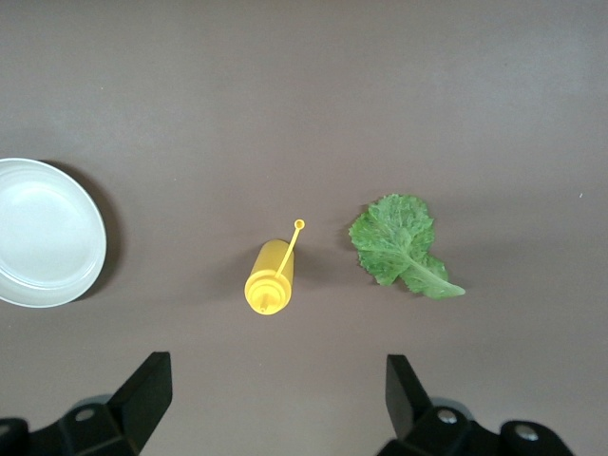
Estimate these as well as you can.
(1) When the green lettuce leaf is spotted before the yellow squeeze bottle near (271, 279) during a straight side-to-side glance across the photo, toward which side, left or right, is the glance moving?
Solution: left
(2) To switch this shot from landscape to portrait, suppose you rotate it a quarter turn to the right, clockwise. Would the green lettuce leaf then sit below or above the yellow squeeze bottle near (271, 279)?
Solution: below
